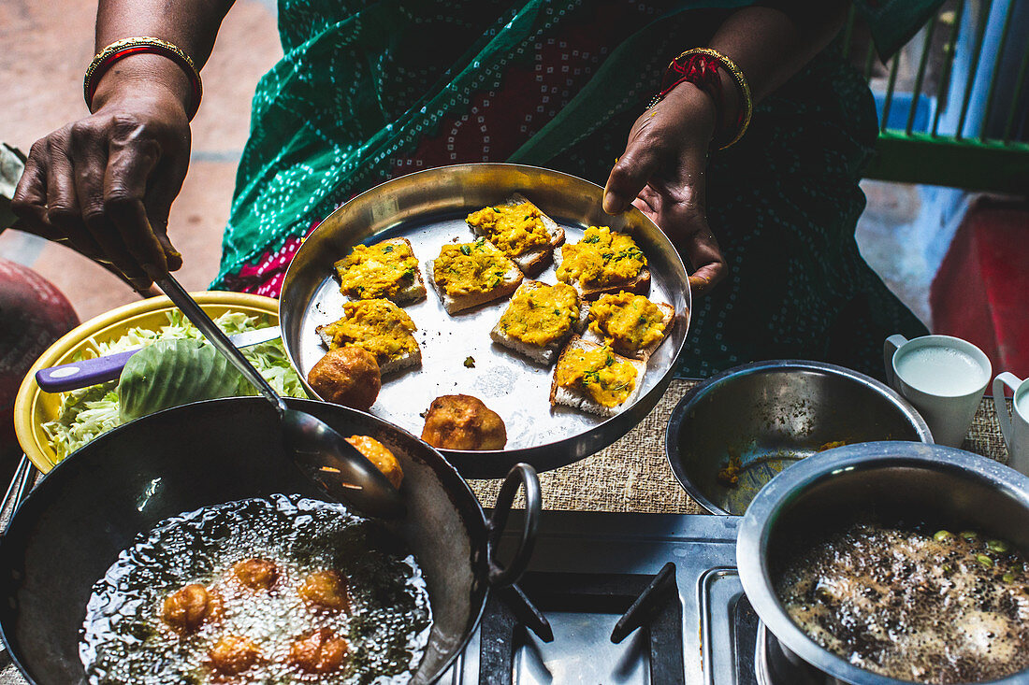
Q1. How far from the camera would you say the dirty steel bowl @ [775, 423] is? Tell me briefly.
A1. I'd estimate 0.900 meters.

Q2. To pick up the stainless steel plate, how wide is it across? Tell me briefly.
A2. 0.320 meters wide.

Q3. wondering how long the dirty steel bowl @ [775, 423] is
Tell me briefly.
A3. It's about 0.195 meters long.

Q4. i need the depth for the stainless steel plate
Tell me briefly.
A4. 0.877 meters or so.

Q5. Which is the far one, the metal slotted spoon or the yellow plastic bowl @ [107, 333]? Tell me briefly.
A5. The farther one is the yellow plastic bowl.

